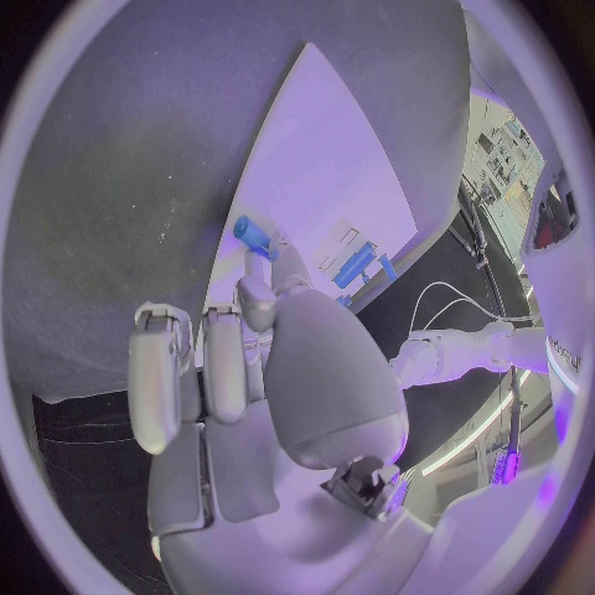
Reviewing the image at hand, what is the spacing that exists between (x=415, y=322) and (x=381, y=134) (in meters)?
0.789

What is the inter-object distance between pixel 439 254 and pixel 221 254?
848 mm

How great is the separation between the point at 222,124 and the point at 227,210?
0.155ft

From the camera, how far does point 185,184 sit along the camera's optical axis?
0.244ft

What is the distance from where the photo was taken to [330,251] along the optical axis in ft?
0.585

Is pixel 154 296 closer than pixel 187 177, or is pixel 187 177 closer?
pixel 187 177

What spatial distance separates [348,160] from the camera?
109 millimetres

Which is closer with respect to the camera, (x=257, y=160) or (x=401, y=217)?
(x=257, y=160)

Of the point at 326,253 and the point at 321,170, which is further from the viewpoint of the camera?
the point at 326,253

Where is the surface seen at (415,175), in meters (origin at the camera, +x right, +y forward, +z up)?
(0.160, 0.158, 0.126)

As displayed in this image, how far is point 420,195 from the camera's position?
19.9 centimetres

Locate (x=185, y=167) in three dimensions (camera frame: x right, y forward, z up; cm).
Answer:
(-5.6, 6.8, 5.5)

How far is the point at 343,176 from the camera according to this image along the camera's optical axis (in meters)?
0.119

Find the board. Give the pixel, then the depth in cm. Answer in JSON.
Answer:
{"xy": [335, 174], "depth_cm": 11.4}

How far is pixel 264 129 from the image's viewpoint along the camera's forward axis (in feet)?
0.233

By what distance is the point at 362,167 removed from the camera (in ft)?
0.391

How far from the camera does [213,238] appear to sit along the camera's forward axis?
11.4cm

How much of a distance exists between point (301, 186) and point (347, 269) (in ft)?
0.393
